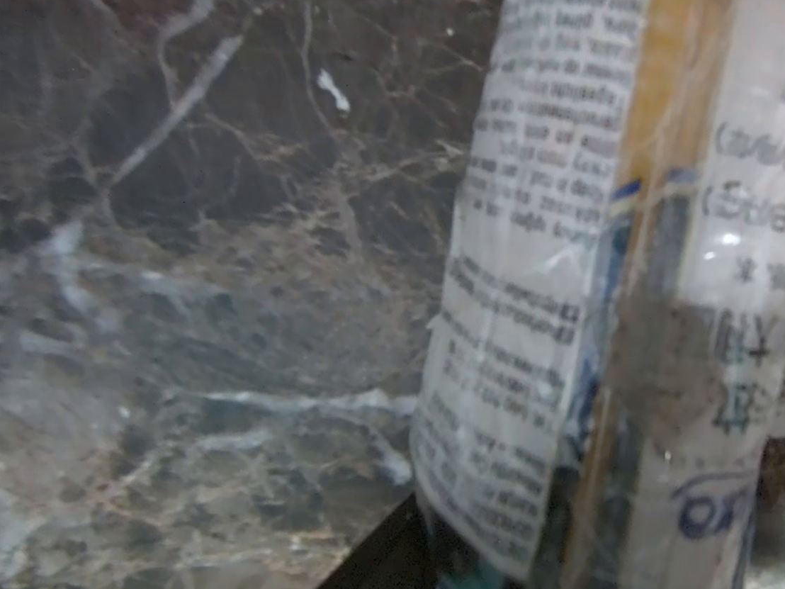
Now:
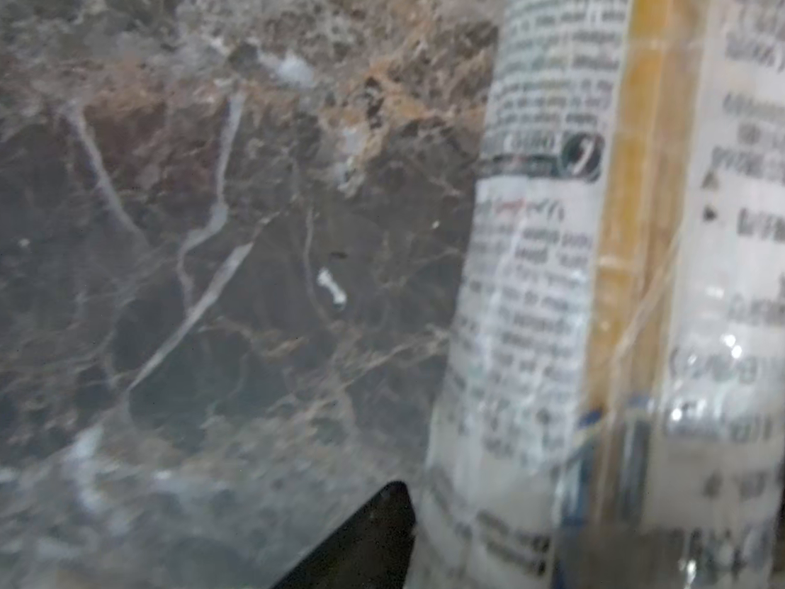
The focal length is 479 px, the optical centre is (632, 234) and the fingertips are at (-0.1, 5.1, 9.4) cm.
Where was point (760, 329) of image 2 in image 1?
out of view
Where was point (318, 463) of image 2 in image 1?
[320, 273]
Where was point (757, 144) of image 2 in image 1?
out of view
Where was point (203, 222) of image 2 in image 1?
[185, 8]
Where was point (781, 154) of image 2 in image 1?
out of view
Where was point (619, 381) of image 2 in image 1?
[661, 153]
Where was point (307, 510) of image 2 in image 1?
[308, 319]
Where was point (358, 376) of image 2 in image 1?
[363, 188]
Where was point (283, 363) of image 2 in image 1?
[281, 170]
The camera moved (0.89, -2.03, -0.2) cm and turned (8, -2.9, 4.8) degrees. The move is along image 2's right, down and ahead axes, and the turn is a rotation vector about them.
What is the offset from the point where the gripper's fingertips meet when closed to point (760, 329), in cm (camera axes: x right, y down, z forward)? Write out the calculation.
In image 1: out of view, so can't triangulate
Depth by eye: about 7.5 cm
Right of the camera = (x - centre x) * depth / focal length = (760 - 632) * 7.5 / 479 = 2.0 cm
Down from the camera = (y - centre y) * depth / focal length = (329 - 234) * 7.5 / 479 = 1.5 cm
From the fingertips = (right, down, depth) - fingertips = (2.0, 1.5, 7.5) - (-0.1, 5.1, 9.4) = (2.1, -3.6, -1.9) cm
Between the fingers? no
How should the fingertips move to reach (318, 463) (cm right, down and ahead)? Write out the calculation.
In image 1: (320, 273)
Lens distortion: small, but non-square pixels can throw off triangulation
Depth by eye: about 10.9 cm
Right of the camera: about -7.1 cm
Down from the camera: about 4.9 cm
From the fingertips = (right, down, depth) - fingertips = (-7.1, 4.9, 10.9) - (-0.1, 5.1, 9.4) = (-7.0, -0.2, 1.5) cm
Between the fingers? no
